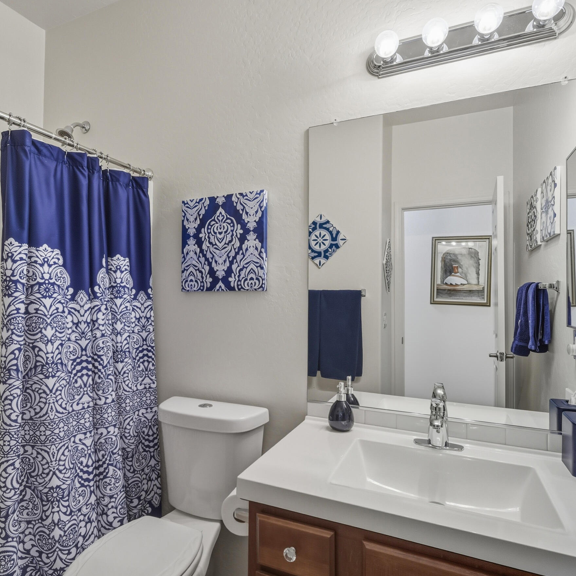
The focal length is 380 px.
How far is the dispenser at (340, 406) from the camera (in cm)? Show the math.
Opposite edges: (338, 383), (349, 430)
Real span ≈ 17.5 cm
Span in pixels = √((349 − 338)² + (430 − 383)²) = 48 px
Depth = focal length × real span ÷ span in pixels = 380 × 17.5 ÷ 48 = 138.5 cm
